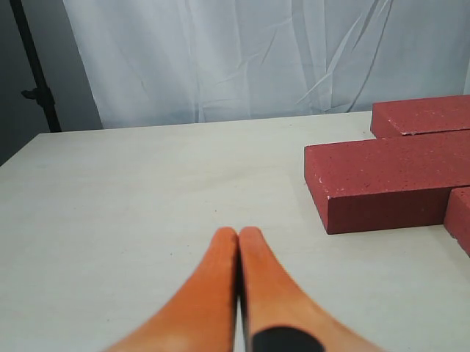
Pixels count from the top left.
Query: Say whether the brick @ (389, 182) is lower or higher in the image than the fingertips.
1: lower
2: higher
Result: 2: higher
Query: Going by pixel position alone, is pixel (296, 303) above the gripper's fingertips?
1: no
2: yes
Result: 1: no
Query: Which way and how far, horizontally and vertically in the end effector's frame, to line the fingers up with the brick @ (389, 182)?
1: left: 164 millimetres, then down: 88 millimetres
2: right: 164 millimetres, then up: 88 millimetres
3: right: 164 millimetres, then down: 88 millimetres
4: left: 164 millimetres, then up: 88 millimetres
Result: 3: right: 164 millimetres, then down: 88 millimetres
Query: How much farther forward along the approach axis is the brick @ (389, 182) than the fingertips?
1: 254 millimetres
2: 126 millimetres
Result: 1: 254 millimetres
